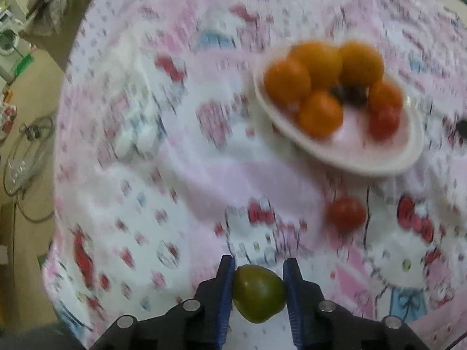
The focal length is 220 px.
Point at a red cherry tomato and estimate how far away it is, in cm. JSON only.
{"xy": [347, 214], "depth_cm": 17.2}
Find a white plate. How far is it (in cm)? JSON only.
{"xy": [350, 149], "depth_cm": 20.0}
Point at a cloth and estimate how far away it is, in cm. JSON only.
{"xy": [175, 173], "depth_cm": 16.6}
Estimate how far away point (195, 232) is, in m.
0.17
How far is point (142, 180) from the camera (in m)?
0.17
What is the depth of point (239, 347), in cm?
14.9
